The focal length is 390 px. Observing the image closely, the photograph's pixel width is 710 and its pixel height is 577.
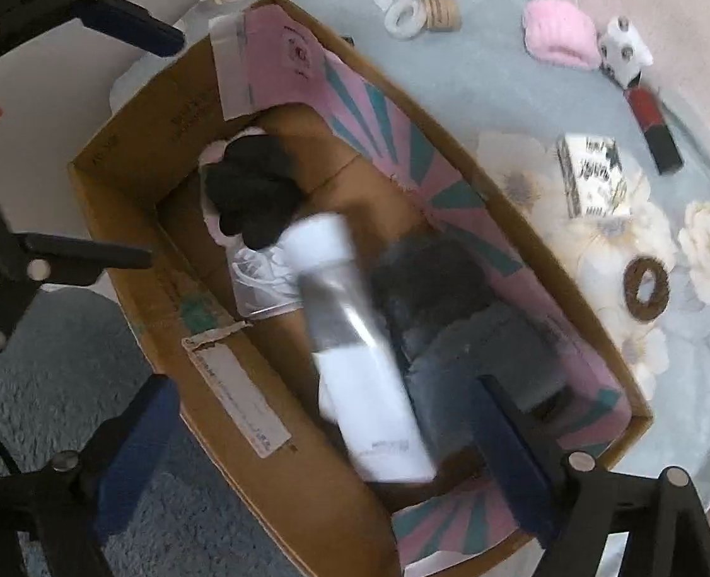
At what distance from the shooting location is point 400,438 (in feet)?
0.654

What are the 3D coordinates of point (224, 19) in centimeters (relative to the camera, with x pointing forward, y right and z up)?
(17.7, -7.3, 15.8)

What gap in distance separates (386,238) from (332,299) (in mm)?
66

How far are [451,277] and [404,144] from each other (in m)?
0.077

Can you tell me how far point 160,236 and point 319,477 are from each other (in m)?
0.198

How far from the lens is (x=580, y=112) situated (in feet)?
0.827

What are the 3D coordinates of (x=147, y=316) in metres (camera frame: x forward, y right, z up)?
(0.172, -0.102, -0.015)

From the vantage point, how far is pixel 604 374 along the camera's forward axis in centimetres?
15.7

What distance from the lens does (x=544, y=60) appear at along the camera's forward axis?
258 millimetres

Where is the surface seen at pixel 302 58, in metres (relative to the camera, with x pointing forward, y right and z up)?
(0.213, -0.031, 0.146)

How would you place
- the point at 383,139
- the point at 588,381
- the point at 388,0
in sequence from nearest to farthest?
the point at 588,381
the point at 383,139
the point at 388,0

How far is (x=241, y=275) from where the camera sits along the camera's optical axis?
0.265m

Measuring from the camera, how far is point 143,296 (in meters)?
0.179

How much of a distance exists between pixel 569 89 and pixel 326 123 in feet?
0.679

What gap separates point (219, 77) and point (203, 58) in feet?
0.060

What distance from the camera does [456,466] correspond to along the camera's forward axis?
22.6 cm

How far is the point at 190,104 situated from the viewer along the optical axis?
0.215 m

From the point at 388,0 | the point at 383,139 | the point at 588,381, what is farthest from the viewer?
the point at 388,0

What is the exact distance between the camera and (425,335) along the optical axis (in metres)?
0.197

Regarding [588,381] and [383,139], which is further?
[383,139]

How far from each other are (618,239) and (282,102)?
0.879ft

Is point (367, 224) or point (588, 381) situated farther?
point (367, 224)

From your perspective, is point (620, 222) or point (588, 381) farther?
point (620, 222)
